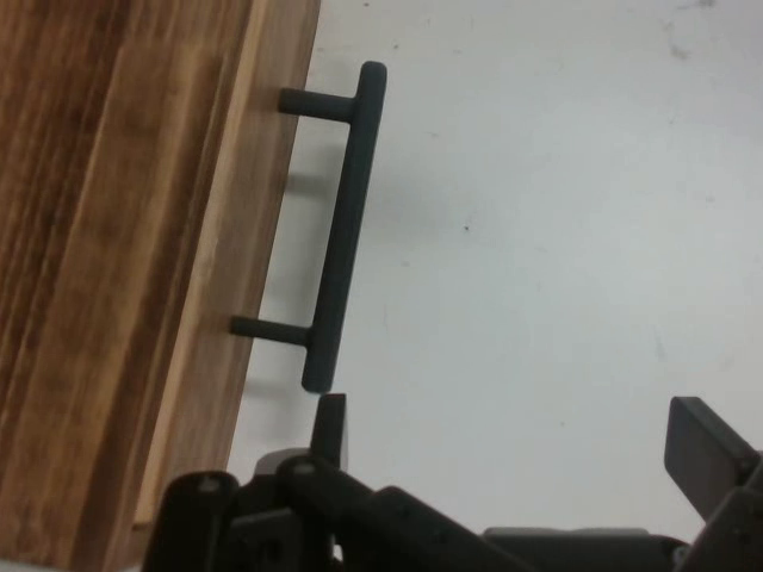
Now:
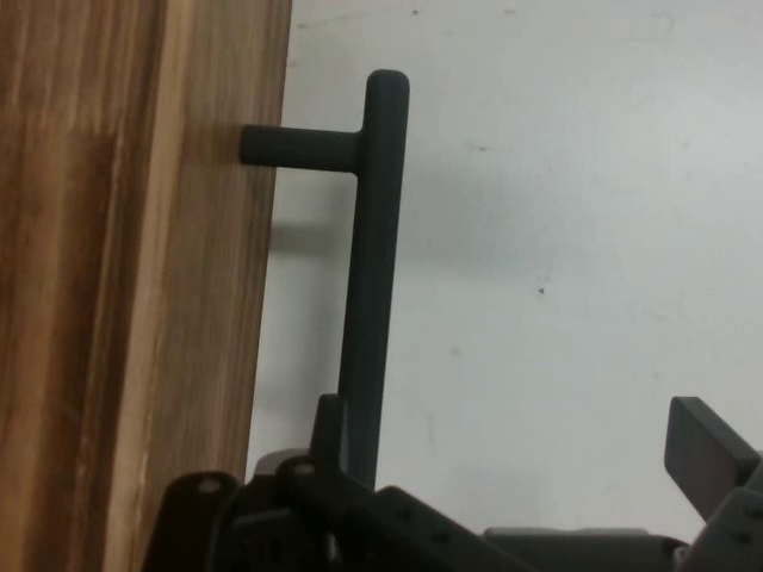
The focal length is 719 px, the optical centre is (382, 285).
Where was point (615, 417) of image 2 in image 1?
[508, 314]
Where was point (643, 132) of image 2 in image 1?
[539, 134]
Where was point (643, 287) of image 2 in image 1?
[532, 231]
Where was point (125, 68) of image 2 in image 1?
[231, 25]
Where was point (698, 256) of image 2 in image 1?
[569, 214]
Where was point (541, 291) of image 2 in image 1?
[467, 228]
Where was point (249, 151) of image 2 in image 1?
[284, 105]
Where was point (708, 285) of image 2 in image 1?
[575, 233]
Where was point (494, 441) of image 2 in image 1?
[426, 325]
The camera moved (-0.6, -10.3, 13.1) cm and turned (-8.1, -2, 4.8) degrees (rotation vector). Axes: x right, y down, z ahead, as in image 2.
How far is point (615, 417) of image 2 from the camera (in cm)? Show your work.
Same point in image 1: (508, 314)
Lens distortion: small
With the camera's turn undone = (508, 314) rotated by (8.1, 2, -4.8) degrees = (533, 200)
Disparity in y = 200 - 417 = -217 px
Pixels from centre = 200 - 285 = -85 px
Depth = (focal length * move down - pixels from centre * move ahead) / disparity = (719 * (-10.3) - (-85) * 13.1) / (-217) = (-7405.7 - (-1113.5)) / (-217) = -6292.2 / (-217) = 29.0 cm
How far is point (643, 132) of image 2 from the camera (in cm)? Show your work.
Same point in image 1: (539, 134)
Lens distortion: small
With the camera's turn undone = (539, 134) rotated by (8.1, 2, -4.8) degrees = (555, 8)
Disparity in y = 8 - 132 = -124 px
Pixels from centre = 8 - 285 = -277 px
Depth = (focal length * move down - pixels from centre * move ahead) / disparity = (719 * (-10.3) - (-277) * 13.1) / (-124) = (-7405.7 - (-3628.7)) / (-124) = -3777 / (-124) = 30.5 cm
